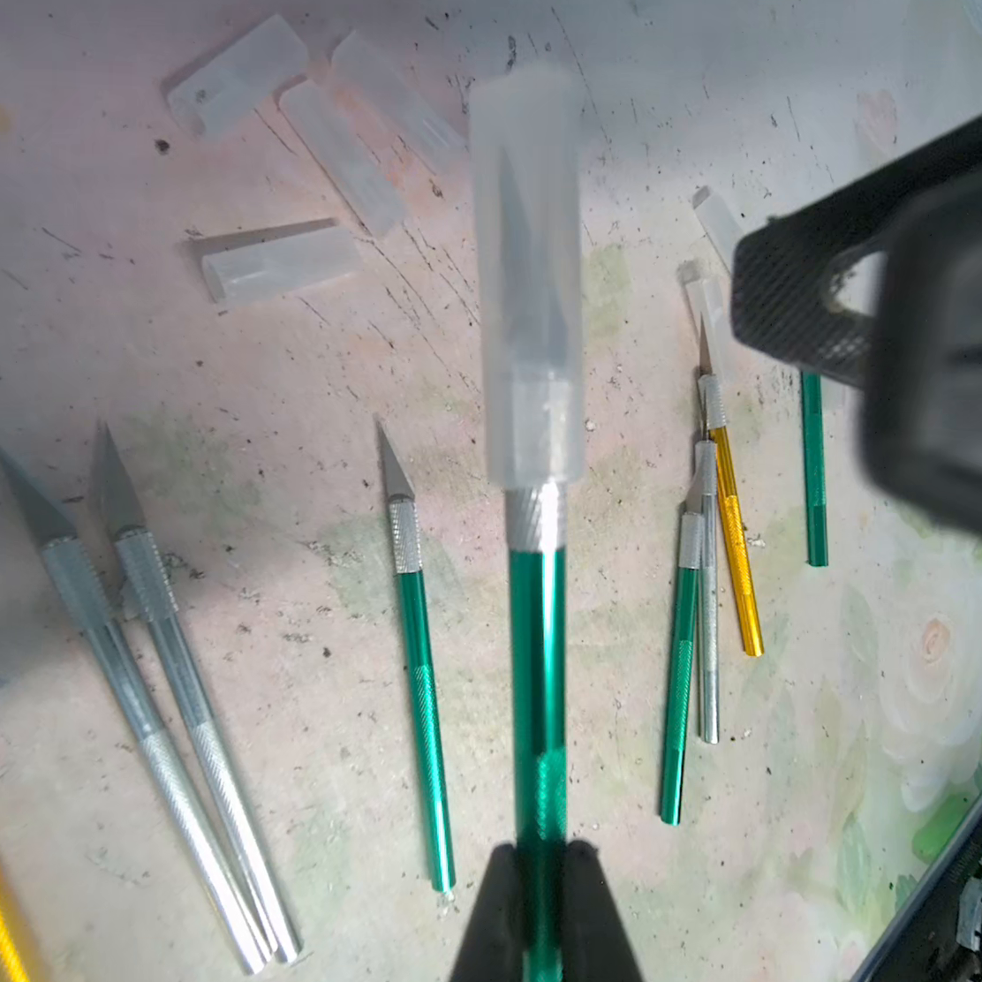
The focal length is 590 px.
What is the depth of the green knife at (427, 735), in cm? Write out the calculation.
Actual span ≈ 12.6 cm
Edges: (395, 455), (446, 893)
Span in pixels = √((446 - 395)² + (893 - 455)²) = 441 px
Depth = focal length · actual span / span in pixels = 590 · 12.6 / 441 = 16.9 cm
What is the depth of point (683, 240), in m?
0.239
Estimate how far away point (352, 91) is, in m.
0.172
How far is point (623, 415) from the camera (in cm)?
22.3
